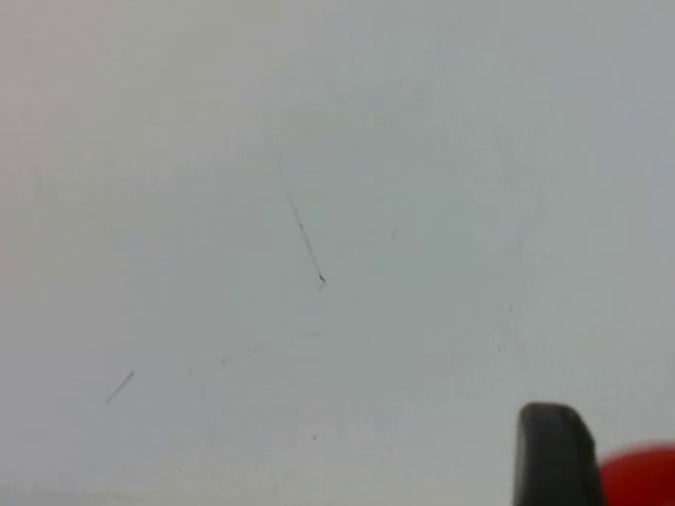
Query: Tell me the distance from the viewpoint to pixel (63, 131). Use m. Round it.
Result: approx. 0.53 m
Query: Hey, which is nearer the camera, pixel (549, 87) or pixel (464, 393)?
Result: pixel (549, 87)
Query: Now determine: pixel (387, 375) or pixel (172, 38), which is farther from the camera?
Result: pixel (387, 375)
